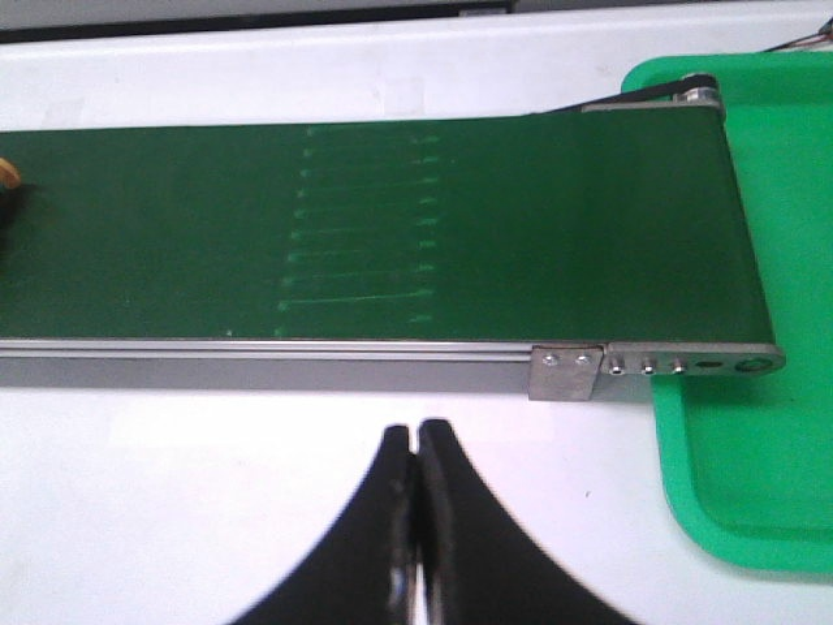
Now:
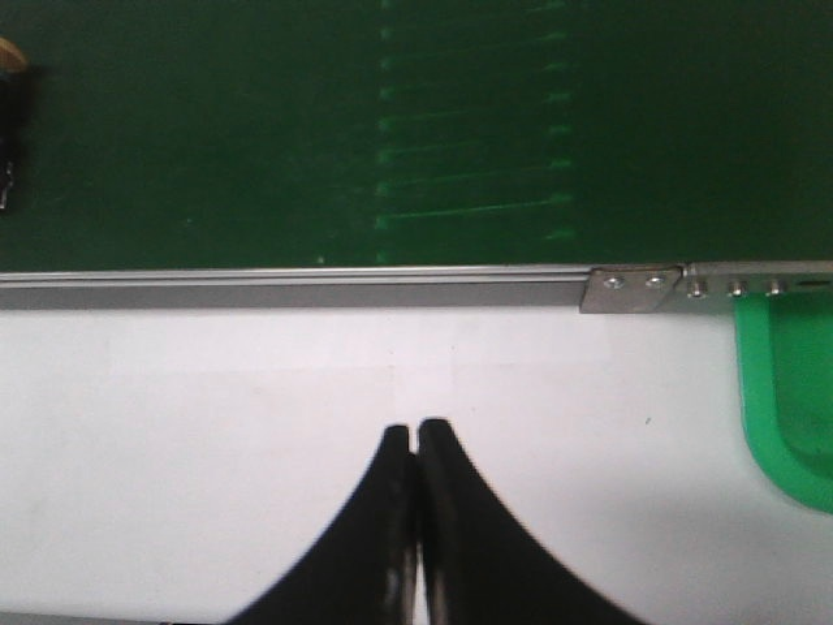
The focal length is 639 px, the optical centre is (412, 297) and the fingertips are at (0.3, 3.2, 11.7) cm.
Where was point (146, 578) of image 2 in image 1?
out of view
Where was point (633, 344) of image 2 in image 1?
[571, 427]
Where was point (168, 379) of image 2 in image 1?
[160, 451]
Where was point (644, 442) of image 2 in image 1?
[586, 512]
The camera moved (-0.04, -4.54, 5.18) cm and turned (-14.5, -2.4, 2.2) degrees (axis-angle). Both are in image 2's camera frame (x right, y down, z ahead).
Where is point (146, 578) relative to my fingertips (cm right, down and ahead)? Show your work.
In image 1: out of view, so can't triangulate
Depth ≈ 31.3 cm
Right of the camera ≈ -12.9 cm
Down from the camera ≈ 13.6 cm
From the fingertips = (right, down, depth) − fingertips = (-12.9, 13.6, 31.3) − (0.3, 3.2, 11.7) = (-13.2, 10.4, 19.6) cm
If I closed now, would that point be between the fingertips? no
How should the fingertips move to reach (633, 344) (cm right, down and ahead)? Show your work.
In image 1: (571, 427)
Lens distortion: small
Without the rotation = (571, 427) rotated by (14.5, 2.4, -2.2) degrees = (599, 257)
Disparity in y = 257 − 344 = -87 px
Pixels from centre = 257 − 297 = -40 px
Depth = (focal length × move down − pixels from centre × move ahead) / disparity = (639 × (-4.54) − (-40) × 5.18) / (-87) = (-2901.06 − (-207.2)) / (-87) = -2693.86 / (-87) = 31.0 cm
Right of the camera = (x − centre x) × depth / focal length = (633 − 412) × 31.0 / 639 = 10.7 cm
Down from the camera = (y − centre y) × depth / focal length = (344 − 297) × 31.0 / 639 = 2.3 cm
From the fingertips = (right, down, depth) − fingertips = (10.7, 2.3, 31.0) − (0.3, 3.2, 11.7) = (10.4, -0.9, 19.3) cm
If I closed now, would that point be between the fingertips? no
